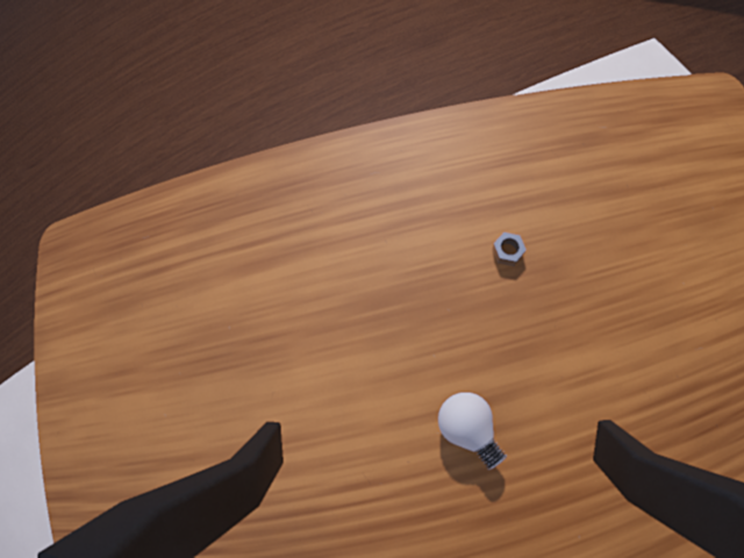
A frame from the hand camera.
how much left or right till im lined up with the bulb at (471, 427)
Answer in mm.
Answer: 21 mm right
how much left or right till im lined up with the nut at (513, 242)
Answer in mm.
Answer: 52 mm right
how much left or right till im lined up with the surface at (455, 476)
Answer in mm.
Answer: 16 mm right
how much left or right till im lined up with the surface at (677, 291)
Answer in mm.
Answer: 155 mm right
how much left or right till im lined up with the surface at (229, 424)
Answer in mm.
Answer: 107 mm left
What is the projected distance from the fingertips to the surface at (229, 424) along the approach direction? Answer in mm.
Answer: 121 mm
